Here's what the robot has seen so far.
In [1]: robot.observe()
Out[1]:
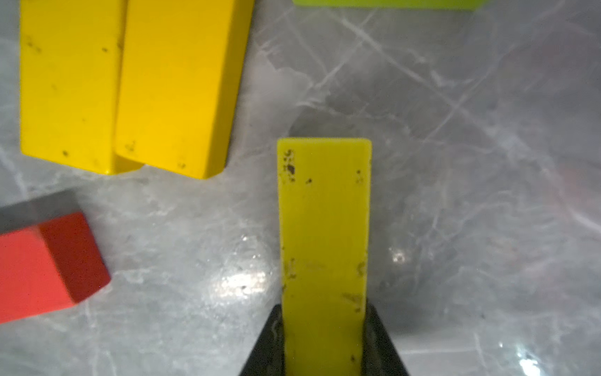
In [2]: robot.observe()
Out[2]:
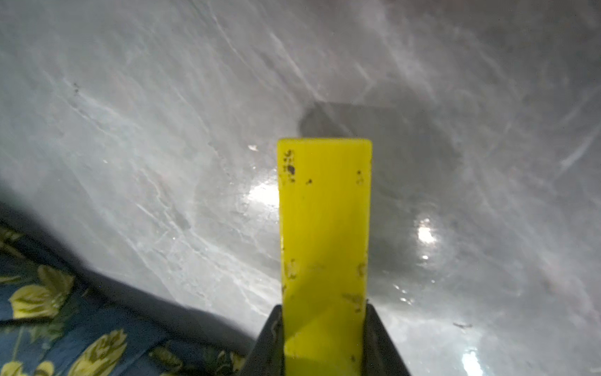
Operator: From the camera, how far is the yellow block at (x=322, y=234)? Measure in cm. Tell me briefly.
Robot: About 7.3 cm.
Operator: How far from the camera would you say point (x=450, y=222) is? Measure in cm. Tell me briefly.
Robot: 9.0 cm, roughly.
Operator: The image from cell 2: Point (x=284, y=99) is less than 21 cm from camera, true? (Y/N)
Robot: Y
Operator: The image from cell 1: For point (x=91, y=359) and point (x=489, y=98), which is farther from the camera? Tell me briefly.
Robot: Point (x=91, y=359) is more distant.
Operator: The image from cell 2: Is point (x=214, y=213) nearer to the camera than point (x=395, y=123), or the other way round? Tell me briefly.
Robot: point (x=395, y=123)
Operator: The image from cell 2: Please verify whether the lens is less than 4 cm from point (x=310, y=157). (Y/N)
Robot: N
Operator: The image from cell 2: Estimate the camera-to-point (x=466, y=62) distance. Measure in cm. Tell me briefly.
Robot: It's roughly 7.2 cm from the lens.
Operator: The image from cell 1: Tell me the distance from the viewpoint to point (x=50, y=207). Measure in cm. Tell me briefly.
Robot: About 10.1 cm from the camera.
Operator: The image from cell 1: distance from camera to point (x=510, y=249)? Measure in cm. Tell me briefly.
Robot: That's 8.7 cm.
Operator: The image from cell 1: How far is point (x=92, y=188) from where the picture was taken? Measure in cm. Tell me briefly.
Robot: I'd say 9.8 cm.
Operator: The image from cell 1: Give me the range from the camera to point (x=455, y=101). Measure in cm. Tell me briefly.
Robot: Point (x=455, y=101) sits about 7.9 cm away.
